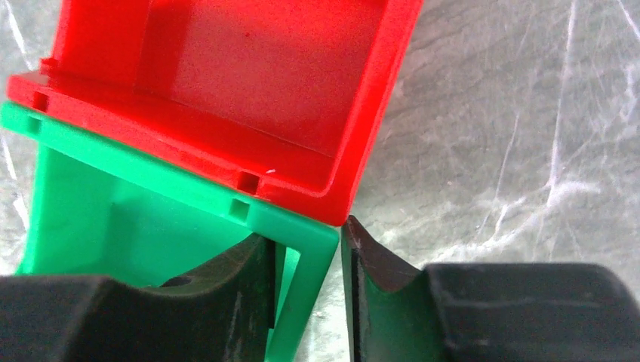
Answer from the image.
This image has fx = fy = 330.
1. Could you tell me how far to the left or right the red plastic bin @ x=238, y=86 is from the fingers? Reply in plain English.
Approximately 1.8 in to the left.
2. Going 1 in along the direction the fingers point: short of the red plastic bin @ x=238, y=86 still? Reply YES or NO.
YES
